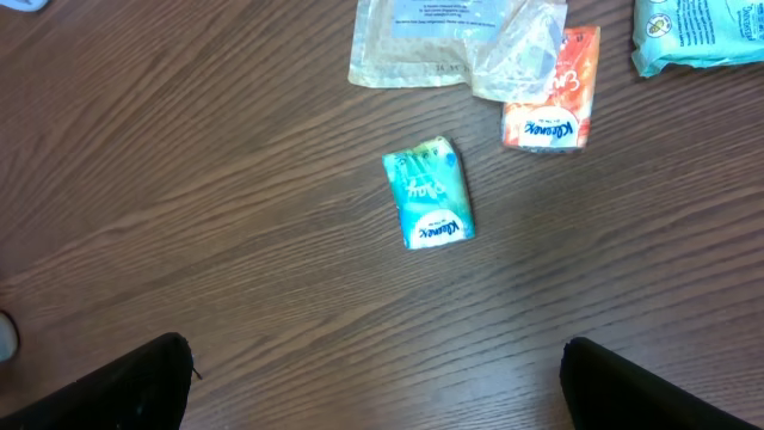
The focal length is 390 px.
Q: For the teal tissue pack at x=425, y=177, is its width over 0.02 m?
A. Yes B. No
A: A
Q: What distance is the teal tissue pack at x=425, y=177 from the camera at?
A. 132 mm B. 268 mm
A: B
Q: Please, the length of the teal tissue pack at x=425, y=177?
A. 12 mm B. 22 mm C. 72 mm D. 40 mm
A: C
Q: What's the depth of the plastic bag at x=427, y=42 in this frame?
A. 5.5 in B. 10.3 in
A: B
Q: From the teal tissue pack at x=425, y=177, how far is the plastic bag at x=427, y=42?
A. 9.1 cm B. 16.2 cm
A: A
